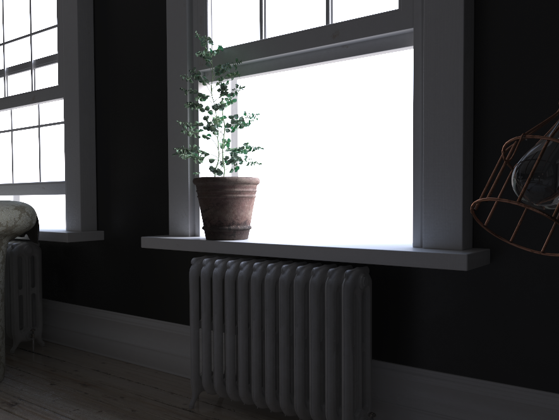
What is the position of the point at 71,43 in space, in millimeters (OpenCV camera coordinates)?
(-1502, -1194, 4079)

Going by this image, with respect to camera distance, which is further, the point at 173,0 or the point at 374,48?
the point at 173,0

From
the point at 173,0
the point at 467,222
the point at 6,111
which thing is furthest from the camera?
the point at 6,111

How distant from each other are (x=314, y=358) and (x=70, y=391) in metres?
1.65

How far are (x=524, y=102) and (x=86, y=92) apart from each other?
9.87 ft

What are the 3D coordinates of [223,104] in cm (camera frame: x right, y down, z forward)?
(-29, -55, 295)

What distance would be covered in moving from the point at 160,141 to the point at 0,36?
2.15 meters

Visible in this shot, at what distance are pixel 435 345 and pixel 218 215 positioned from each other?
129cm

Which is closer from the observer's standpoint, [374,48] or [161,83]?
[374,48]

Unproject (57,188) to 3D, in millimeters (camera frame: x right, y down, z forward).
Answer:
(-1718, -163, 4366)

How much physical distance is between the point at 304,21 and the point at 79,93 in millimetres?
1929

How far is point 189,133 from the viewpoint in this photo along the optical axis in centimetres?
319

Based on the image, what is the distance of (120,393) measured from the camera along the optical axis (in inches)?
129

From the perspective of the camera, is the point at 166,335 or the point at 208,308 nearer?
the point at 208,308

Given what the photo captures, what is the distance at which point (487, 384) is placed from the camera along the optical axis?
245 cm

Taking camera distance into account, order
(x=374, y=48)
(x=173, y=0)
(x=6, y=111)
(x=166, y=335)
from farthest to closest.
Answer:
(x=6, y=111) → (x=166, y=335) → (x=173, y=0) → (x=374, y=48)

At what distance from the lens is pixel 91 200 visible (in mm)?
4119

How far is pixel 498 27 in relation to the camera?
2412 mm

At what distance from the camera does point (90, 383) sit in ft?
11.4

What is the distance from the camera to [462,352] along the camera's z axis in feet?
8.28

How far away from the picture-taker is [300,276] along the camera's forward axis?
261 centimetres

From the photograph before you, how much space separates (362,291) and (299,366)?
467mm

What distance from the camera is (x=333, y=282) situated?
98.6 inches
